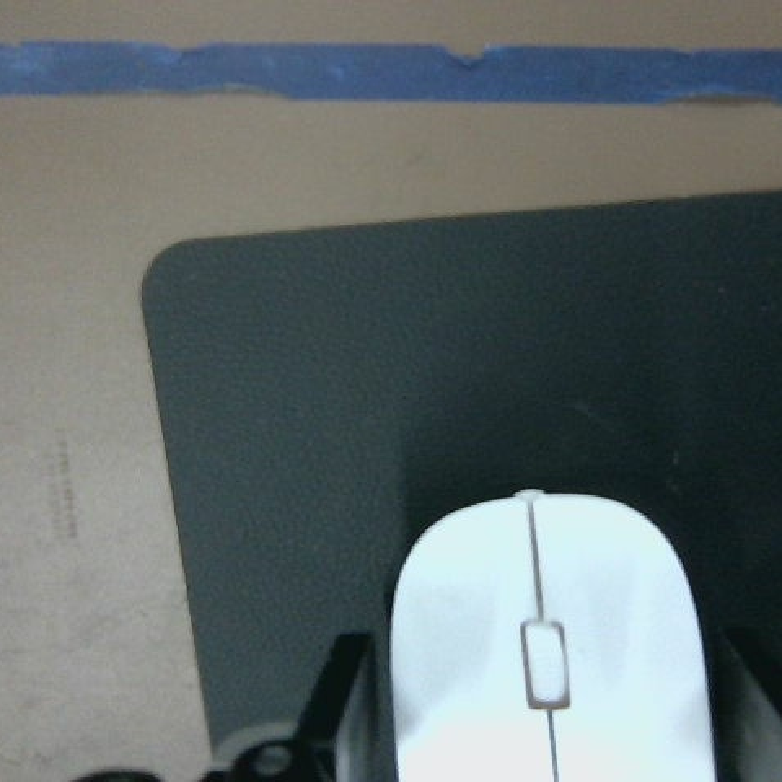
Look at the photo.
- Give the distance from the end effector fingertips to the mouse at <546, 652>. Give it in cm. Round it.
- roughly 3 cm
